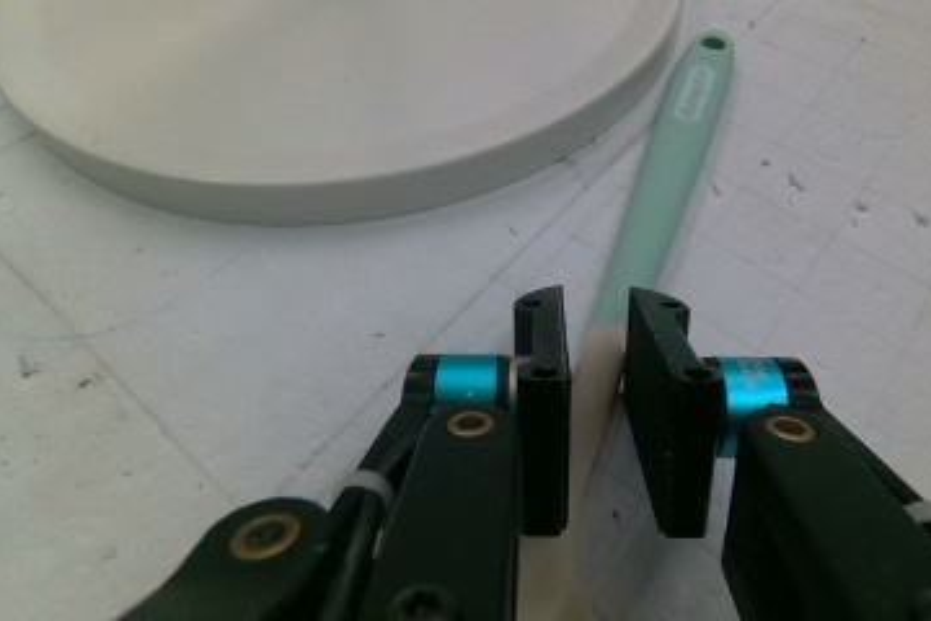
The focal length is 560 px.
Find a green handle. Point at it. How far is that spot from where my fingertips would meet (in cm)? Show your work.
Where the fingertips would meet: pixel (588, 347), depth ≈ 11.4 cm
Green handle: pixel (686, 122), depth ≈ 14.5 cm
Ahead = object depth - fingertip depth = 14.5 - 11.4 = 3.1 cm
Right of the fingertips ≈ 2.8 cm
Down from the fingertips ≈ -5.6 cm
Straight-line distance = sqrt(ahead^2 + right^2 + down^2) = sqrt(3.1^2 + 2.8^2 + (-5.6)^2) = 7.0 cm
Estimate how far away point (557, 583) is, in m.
0.083
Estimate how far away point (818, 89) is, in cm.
16.0
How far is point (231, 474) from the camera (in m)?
0.101
